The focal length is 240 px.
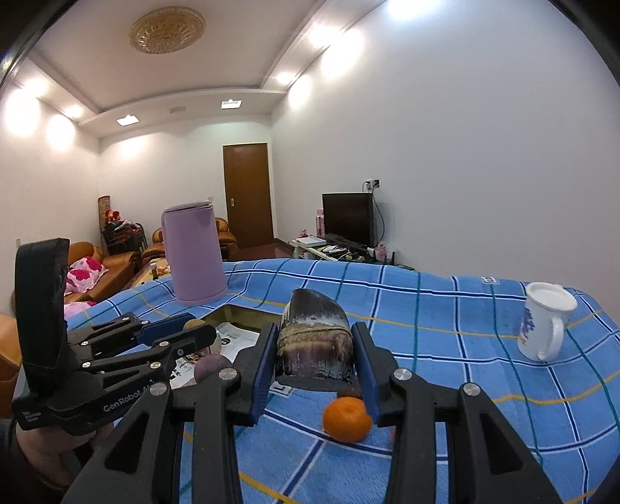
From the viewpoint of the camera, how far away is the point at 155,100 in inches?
94.25

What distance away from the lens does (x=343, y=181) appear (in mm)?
2263

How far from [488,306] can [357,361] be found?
1.244 ft

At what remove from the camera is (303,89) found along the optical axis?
2639mm

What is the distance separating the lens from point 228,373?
0.251 feet

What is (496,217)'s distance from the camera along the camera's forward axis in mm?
974

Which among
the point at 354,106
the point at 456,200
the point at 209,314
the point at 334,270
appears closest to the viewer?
the point at 209,314

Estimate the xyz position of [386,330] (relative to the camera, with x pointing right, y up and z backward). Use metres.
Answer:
(0.119, -0.102, -0.362)

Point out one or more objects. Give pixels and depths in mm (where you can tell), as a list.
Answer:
- white mug [543, 326]
- purple round fruit [211, 366]
- dark purple cut chunk [316, 341]: 96 mm

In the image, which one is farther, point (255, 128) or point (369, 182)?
point (255, 128)

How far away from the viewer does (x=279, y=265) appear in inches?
22.12

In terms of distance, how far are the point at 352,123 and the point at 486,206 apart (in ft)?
4.886

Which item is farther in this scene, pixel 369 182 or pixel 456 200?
pixel 369 182

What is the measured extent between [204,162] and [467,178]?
13.810 ft

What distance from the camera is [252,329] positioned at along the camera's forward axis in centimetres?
38.3

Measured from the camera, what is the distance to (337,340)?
0.098m

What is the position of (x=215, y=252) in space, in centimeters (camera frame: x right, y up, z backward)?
(-22.2, 3.3, -51.3)

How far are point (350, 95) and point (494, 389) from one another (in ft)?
7.935
